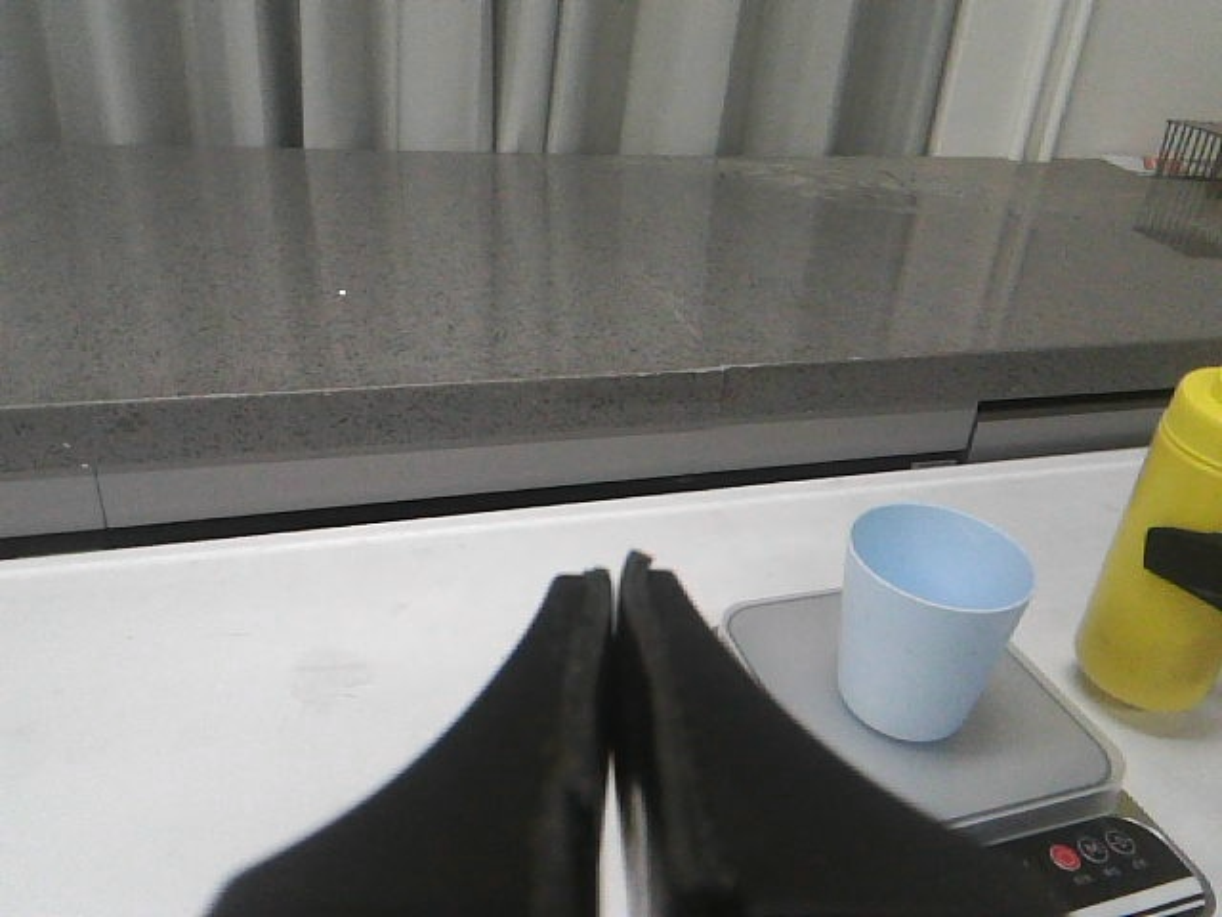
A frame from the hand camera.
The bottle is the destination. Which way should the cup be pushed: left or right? right
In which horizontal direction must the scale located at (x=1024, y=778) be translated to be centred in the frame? left
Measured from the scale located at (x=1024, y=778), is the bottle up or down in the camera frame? up
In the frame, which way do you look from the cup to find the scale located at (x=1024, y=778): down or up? down
